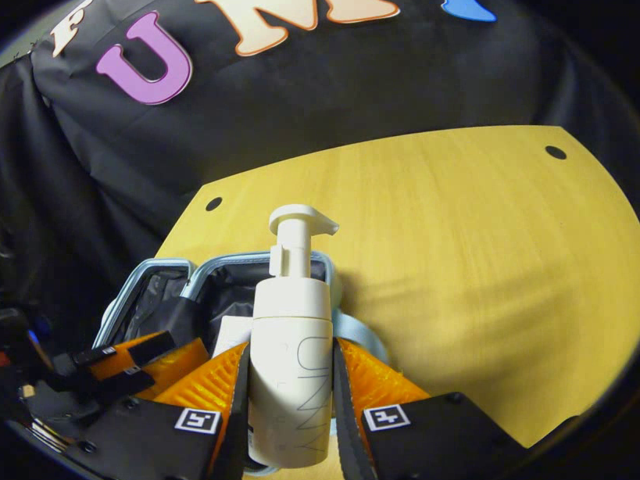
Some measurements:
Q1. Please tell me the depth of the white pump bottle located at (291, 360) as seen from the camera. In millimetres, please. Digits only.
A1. 107

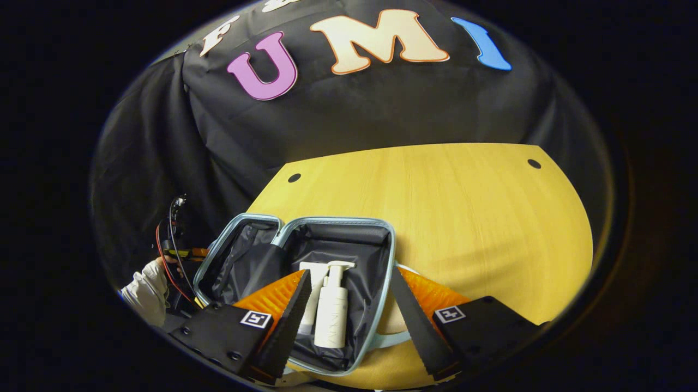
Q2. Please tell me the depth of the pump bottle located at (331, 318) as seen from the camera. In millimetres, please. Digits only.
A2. 210

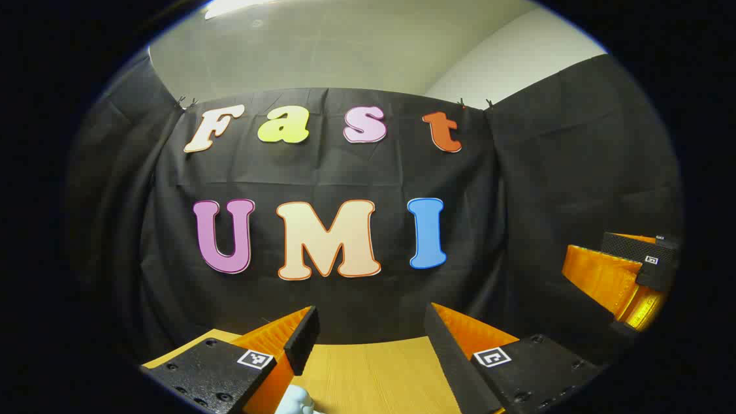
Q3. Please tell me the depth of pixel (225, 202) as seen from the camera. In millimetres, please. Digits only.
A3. 632

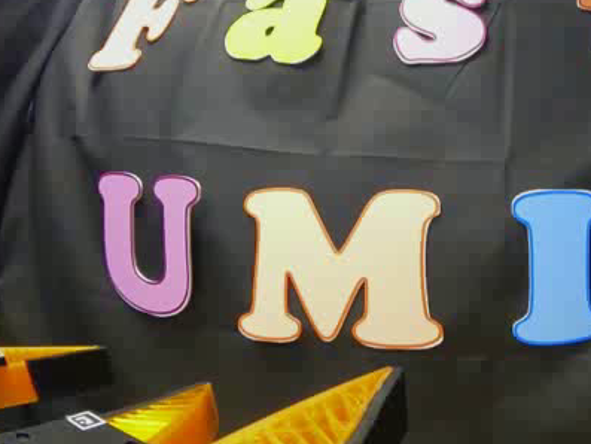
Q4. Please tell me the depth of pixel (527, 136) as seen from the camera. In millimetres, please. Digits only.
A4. 809

